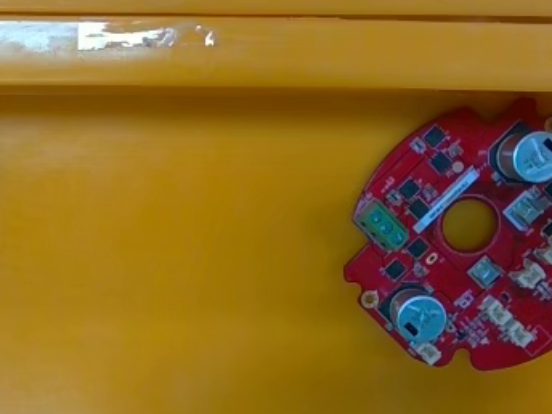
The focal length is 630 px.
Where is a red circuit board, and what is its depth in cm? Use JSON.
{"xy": [543, 286], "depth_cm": 21.7}
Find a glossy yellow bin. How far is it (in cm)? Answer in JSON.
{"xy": [105, 135], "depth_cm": 21.3}
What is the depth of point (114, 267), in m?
0.226
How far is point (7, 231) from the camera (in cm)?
22.2
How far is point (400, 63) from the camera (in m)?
0.145
